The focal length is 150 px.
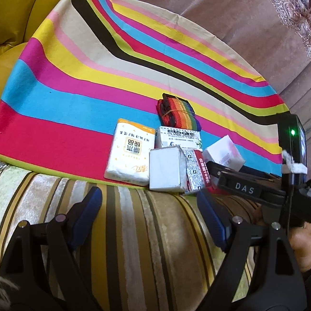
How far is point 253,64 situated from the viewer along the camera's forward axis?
0.533m

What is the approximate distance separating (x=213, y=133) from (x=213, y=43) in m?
0.478

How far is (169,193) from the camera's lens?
168 millimetres

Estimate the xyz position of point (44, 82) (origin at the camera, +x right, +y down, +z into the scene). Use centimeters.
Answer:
(-18.1, -11.9, 16.8)

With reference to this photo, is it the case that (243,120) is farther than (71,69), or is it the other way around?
(243,120)

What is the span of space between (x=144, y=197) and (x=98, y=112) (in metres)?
0.142

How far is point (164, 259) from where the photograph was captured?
0.302 feet

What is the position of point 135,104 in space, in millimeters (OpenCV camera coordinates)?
(-35, -87, 242)

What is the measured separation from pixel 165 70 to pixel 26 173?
39.5 centimetres

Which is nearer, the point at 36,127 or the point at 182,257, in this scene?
the point at 182,257

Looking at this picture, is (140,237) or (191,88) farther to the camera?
(191,88)

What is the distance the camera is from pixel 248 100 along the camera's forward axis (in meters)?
0.533

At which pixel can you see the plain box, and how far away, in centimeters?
(167, 168), 15.6 centimeters

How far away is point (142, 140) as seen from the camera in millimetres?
177

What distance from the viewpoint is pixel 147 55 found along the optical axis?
1.211 feet

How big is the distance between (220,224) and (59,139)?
0.190 m

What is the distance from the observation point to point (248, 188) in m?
0.131

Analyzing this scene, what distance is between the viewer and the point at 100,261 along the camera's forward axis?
0.077 m
